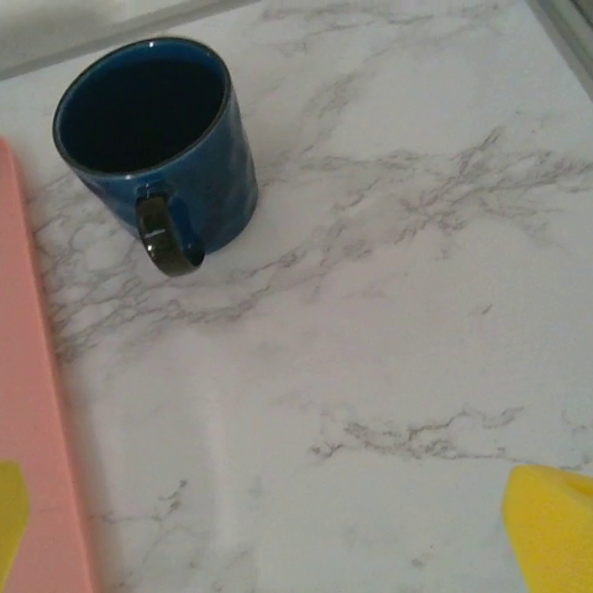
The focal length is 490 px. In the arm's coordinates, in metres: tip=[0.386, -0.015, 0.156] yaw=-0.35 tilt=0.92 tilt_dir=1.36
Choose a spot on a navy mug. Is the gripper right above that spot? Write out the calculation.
Navy mug: pixel (147, 129)
Going straight down, the gripper lands at: (326, 525)
Offset right in the image ~ -0.088 m
Offset up in the image ~ 0.209 m
Image right, in the arm's axes = (cos(yaw), sin(yaw)) = (cos(-0.35), sin(-0.35)) = (0.939, -0.343)
Image up, in the arm's axes = (-sin(yaw), cos(yaw)) = (0.343, 0.939)
Move = offset right * image right + offset up * image up = -0.088 * (0.939, -0.343) + 0.209 * (0.343, 0.939) = (-0.011, 0.226) m
Goal = tip + move = (0.386, -0.015) + (-0.011, 0.226) = (0.375, 0.211) m
Distance to move = sqrt((-0.011)**2 + 0.226**2) = 0.226 m
Lined up (within 0.02 m)? 0.226 >= 0.02, so no
